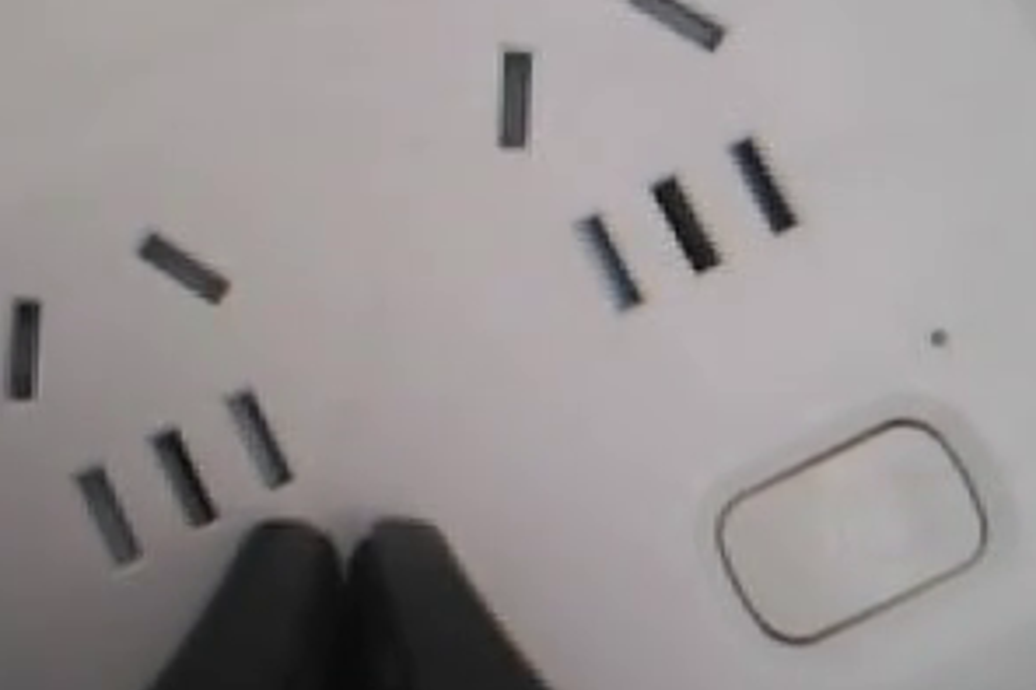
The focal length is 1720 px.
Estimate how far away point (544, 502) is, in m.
0.126
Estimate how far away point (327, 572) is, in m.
0.111
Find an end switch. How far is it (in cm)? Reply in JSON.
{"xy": [852, 523], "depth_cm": 12.6}
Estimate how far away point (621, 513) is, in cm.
12.6
